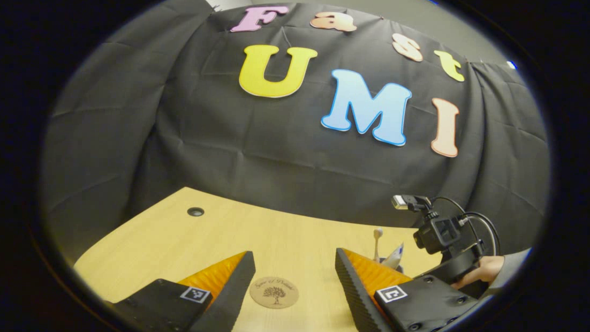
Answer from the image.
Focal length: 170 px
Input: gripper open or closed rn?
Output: The gripper is open.
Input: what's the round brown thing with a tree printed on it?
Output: a coaster
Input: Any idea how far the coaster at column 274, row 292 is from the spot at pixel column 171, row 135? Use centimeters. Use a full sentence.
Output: A string stretched from the coaster at column 274, row 292 to the spot at pixel column 171, row 135 would measure 96.5 centimetres.
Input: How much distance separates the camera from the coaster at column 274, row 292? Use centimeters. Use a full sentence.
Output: Looking through the camera, the coaster at column 274, row 292 is about 26.8 centimetres away.
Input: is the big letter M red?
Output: no, it's blue
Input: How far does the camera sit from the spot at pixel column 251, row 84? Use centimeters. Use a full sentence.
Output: The distance from the camera to the spot at pixel column 251, row 84 comes out to 75.8 centimetres.
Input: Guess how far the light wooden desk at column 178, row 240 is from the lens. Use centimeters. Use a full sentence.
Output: Seen from the camera, the light wooden desk at column 178, row 240 lies at a depth of 34.3 centimetres.
